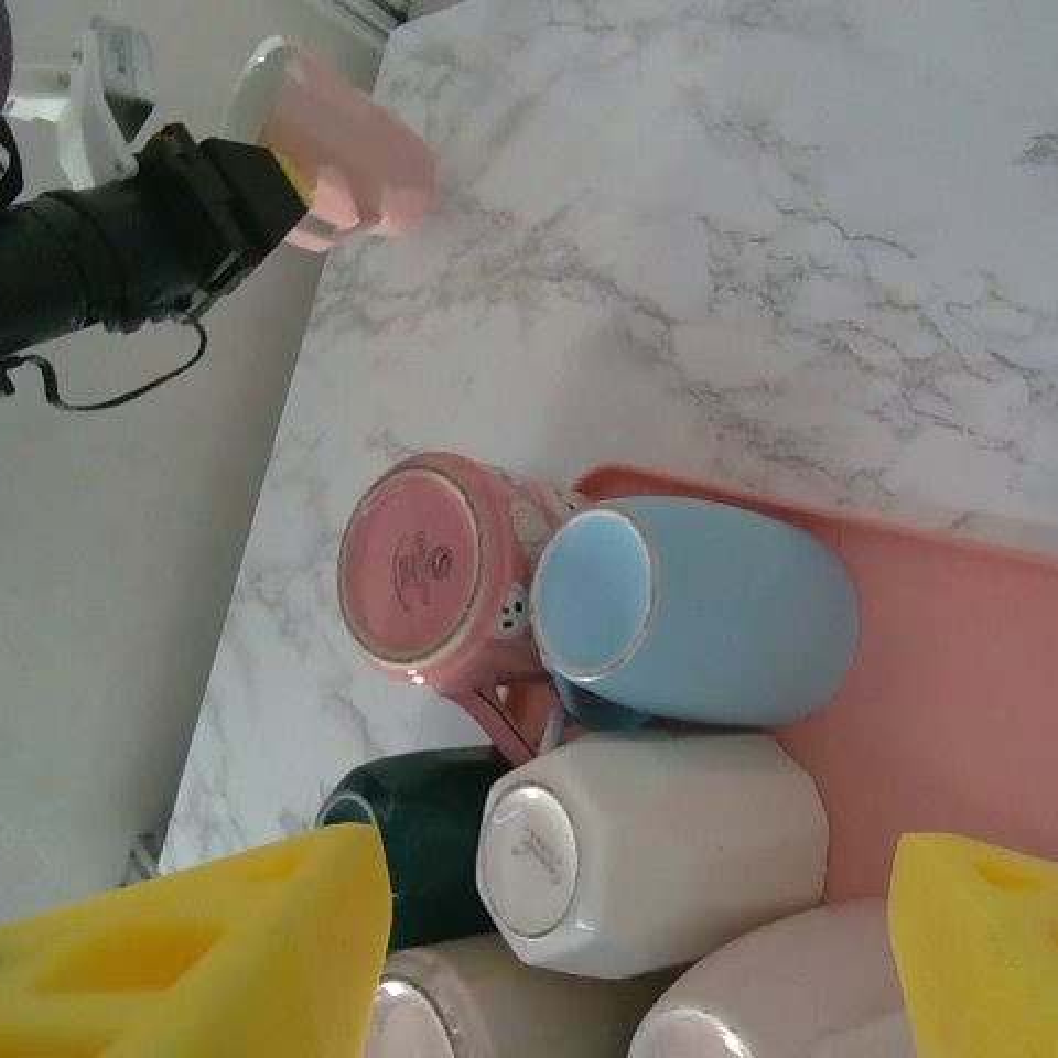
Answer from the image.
Width-wise, the blue mug at (702,611) comes in at 3.0 in.
The z-distance from the camera to the pink mug at (366,170) is 20.4 in.
The 3D distance between the white mug at (803,986) and the blue mug at (702,611) comes to 4.2 in.
Measured in 3D, the distance from the dark green mug at (422,799) to the pink mug at (366,170) is 15.0 in.
From one end to the other, the blue mug at (702,611) is roughly 4.8 in.
Of the two, the dark green mug at (422,799) and the blue mug at (702,611), the one nearest the camera is the blue mug.
